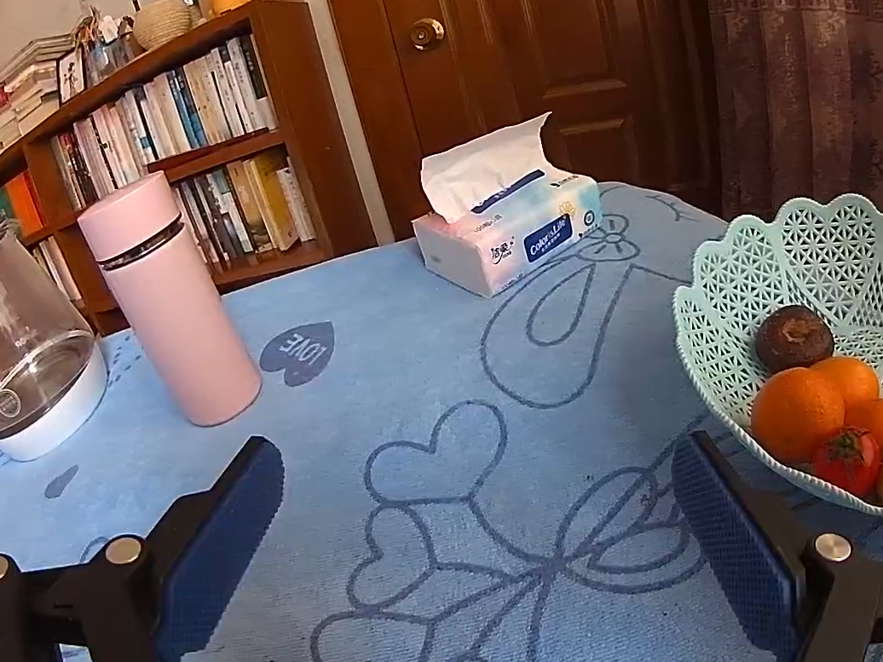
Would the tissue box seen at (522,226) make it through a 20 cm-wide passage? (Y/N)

Y

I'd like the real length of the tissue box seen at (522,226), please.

about 14.8 cm

